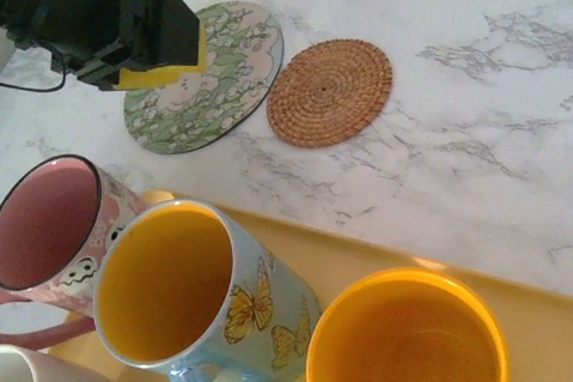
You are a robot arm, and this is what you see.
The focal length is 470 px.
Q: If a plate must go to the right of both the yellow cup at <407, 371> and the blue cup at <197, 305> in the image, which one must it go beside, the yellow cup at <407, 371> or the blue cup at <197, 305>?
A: the yellow cup
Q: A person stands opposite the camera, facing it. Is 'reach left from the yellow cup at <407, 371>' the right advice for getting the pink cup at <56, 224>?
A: no
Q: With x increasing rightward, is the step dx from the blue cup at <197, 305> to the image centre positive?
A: yes
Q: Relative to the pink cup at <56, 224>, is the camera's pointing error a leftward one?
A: no
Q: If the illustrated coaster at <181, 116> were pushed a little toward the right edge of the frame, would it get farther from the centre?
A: no
